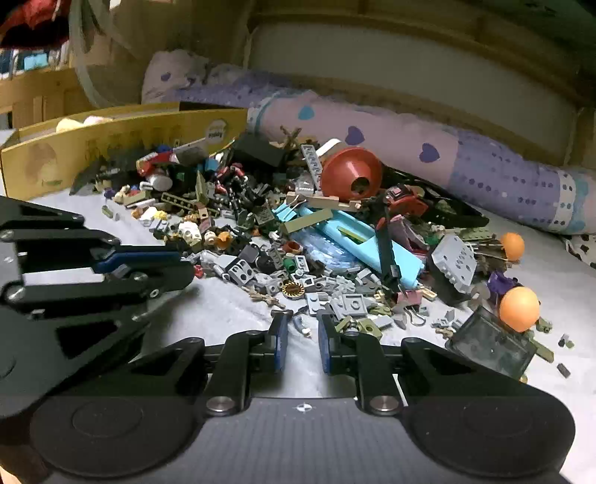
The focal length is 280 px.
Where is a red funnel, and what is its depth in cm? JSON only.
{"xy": [352, 174], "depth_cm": 27.1}
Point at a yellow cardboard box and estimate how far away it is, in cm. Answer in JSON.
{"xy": [111, 142], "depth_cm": 35.0}
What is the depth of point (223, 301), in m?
0.176
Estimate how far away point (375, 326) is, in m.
0.177
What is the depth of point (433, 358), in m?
0.079
